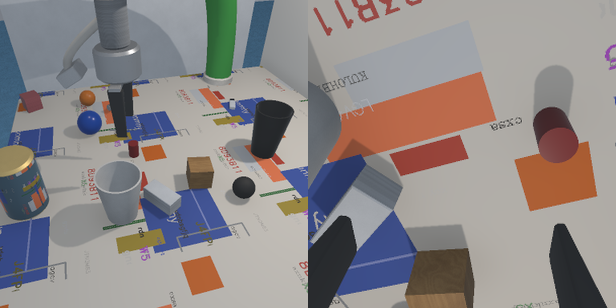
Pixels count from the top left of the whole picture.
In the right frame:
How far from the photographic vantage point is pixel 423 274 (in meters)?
0.239

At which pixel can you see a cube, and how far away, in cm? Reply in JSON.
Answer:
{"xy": [441, 290], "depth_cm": 22.3}

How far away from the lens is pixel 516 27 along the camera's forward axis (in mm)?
173

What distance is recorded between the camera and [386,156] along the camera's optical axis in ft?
0.723

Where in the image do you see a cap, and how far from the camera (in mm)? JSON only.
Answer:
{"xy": [554, 135], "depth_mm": 167}

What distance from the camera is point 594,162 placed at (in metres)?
0.207

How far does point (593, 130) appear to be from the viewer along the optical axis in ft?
0.645

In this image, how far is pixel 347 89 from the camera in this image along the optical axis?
0.200 metres

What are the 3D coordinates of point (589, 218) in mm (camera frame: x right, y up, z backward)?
(96, -48, -230)

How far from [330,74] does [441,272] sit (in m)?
0.155

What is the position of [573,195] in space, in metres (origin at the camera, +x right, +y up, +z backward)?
(0.080, -0.029, -0.221)

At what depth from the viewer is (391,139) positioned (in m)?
0.214

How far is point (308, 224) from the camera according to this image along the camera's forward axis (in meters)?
0.257

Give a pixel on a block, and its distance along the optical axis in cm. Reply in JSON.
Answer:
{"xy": [365, 205], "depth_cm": 20.7}

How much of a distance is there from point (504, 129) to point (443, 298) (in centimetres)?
12.6

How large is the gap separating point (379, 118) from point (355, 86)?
23 mm
